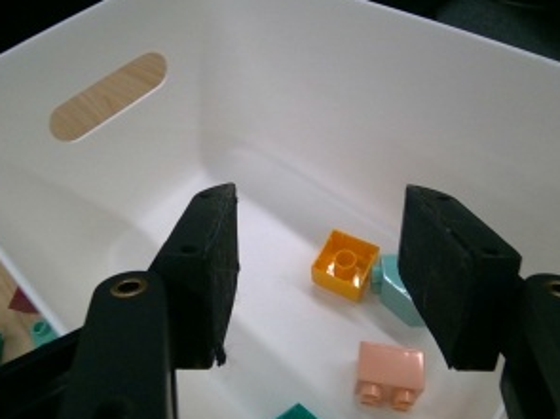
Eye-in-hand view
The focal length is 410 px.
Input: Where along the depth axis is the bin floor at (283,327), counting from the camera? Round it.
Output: 10 inches
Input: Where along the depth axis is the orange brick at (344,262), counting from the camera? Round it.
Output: 10 inches
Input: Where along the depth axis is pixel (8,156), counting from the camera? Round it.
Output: 9 inches
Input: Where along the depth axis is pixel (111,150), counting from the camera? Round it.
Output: 11 inches
